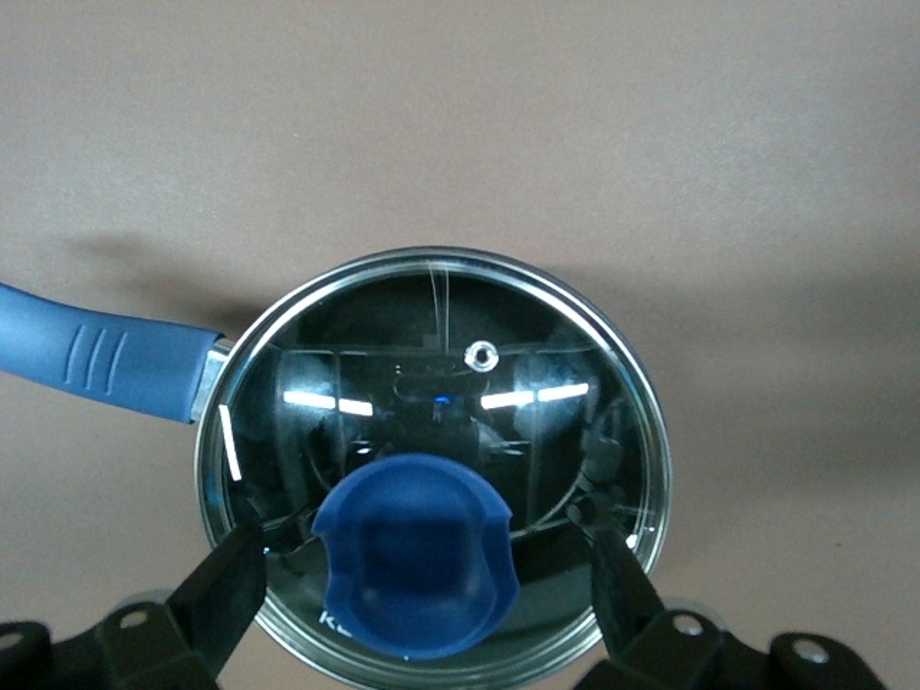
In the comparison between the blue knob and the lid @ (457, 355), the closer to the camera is the blue knob.
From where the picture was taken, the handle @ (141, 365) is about 0.20 meters away.
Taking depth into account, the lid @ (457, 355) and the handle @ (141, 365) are 0.11 meters apart.
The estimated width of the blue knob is 0.05 meters.
